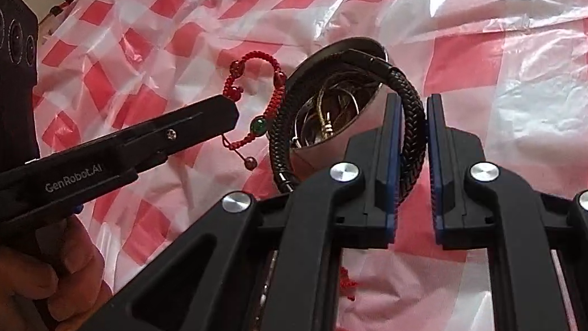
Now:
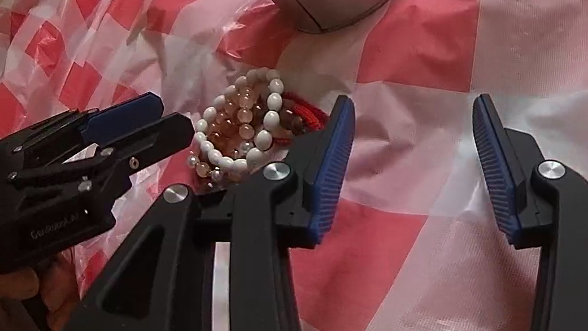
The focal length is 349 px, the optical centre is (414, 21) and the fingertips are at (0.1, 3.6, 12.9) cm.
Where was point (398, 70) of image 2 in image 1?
[406, 244]
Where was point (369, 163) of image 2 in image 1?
[382, 311]
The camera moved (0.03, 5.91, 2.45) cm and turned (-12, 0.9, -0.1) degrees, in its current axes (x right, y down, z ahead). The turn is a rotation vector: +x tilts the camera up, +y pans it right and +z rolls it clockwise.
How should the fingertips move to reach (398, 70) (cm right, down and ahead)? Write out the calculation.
In image 1: (406, 244)
Lens distortion: too large to triangulate
Depth ≈ 15.4 cm
Right of the camera = (x − centre x) × depth / focal length = (398 − 414) × 15.4 / 349 = -0.7 cm
Down from the camera = (y − centre y) × depth / focal length = (70 − 21) × 15.4 / 349 = 2.2 cm
Offset = (right, down, depth) − fingertips = (-0.7, 2.2, 15.4) − (0.1, 3.6, 12.9) = (-0.8, -1.4, 2.5) cm
If I closed now, would that point be between the fingertips? no
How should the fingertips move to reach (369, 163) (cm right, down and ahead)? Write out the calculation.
In image 1: (382, 311)
Lens distortion: too large to triangulate
Depth ≈ 13.5 cm
Right of the camera ≈ -1.9 cm
Down from the camera ≈ 5.9 cm
Offset = (right, down, depth) − fingertips = (-1.9, 5.9, 13.5) − (0.1, 3.6, 12.9) = (-2.0, 2.3, 0.6) cm
If I closed now, would that point be between the fingertips? no
